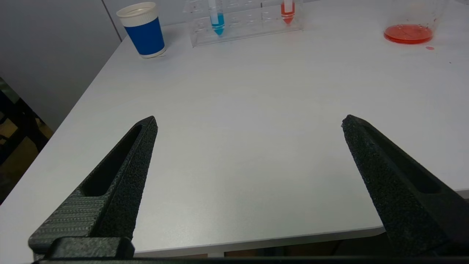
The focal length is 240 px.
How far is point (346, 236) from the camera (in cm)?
20.3
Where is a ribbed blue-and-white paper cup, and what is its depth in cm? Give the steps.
Location: (137, 15)
Edges: (128, 34), (160, 26)
Size in pixels = √((160 − 128)² + (34 − 26)²) = 33 px
Actual size ≈ 6.6 cm
Depth = focal length × actual size ÷ size in pixels = 240 × 6.6 ÷ 33 = 48.0 cm
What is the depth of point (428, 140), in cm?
25.3
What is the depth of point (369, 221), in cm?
20.1
